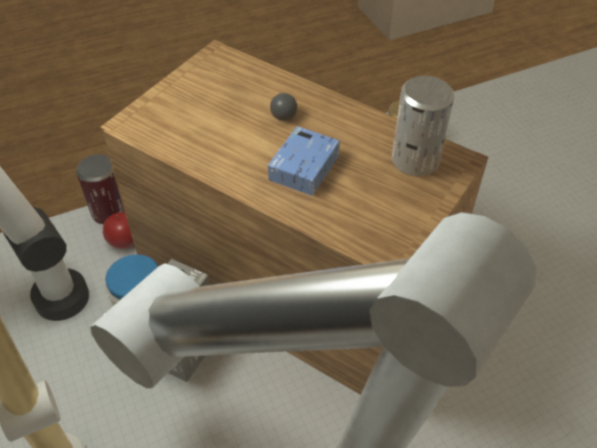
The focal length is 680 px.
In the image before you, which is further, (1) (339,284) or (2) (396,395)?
(2) (396,395)

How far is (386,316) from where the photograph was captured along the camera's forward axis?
0.422 m

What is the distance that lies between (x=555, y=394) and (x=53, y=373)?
2.557ft

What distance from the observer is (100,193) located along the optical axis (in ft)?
3.934

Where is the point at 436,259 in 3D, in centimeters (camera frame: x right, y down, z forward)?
(8.5, 2.2, 41.5)

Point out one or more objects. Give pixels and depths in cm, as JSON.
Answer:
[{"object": "ball", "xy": [283, 107], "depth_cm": 94.9}, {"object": "box", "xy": [304, 160], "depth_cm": 88.5}, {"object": "can", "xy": [422, 125], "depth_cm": 83.5}]

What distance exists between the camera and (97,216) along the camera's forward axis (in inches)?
49.11

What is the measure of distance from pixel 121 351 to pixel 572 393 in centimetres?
75.1

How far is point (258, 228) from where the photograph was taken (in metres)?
0.895

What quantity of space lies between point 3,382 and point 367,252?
1.446ft

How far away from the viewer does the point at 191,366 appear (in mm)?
1053

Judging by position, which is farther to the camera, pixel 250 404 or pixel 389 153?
pixel 250 404

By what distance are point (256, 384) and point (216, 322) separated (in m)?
0.550

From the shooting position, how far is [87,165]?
1.194 metres

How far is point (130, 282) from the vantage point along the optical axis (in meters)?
1.028

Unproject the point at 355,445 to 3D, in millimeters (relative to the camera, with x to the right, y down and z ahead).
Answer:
(52, 203, 620)

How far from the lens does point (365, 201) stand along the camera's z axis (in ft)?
2.881

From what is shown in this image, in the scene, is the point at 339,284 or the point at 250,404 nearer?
the point at 339,284
